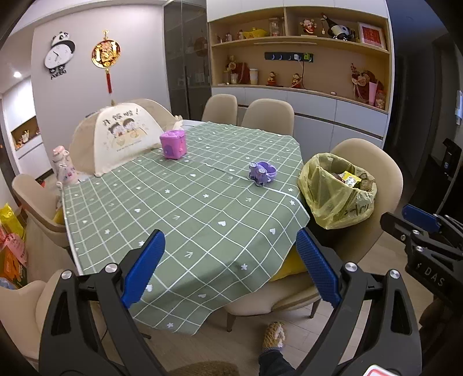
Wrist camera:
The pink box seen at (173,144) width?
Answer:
Just about 92 millimeters.
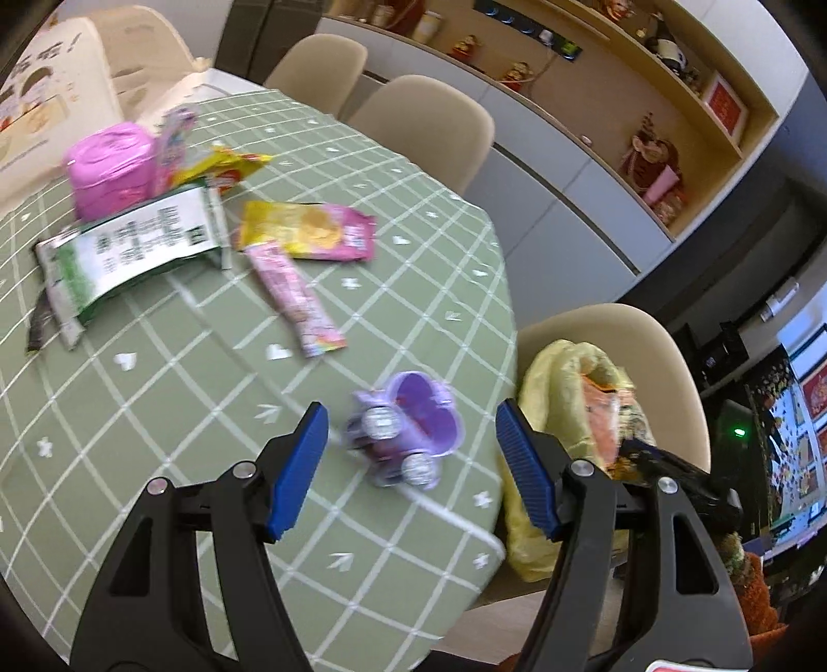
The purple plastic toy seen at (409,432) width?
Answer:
Just about 74 millimeters.
